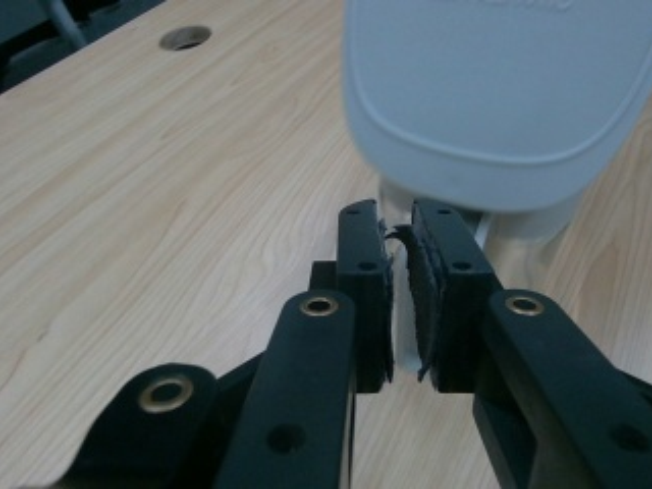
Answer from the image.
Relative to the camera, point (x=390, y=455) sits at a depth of 17.5 centimetres.
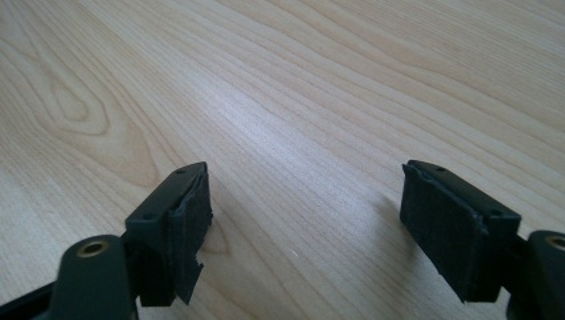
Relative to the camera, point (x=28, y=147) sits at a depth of 12.1 centimetres.
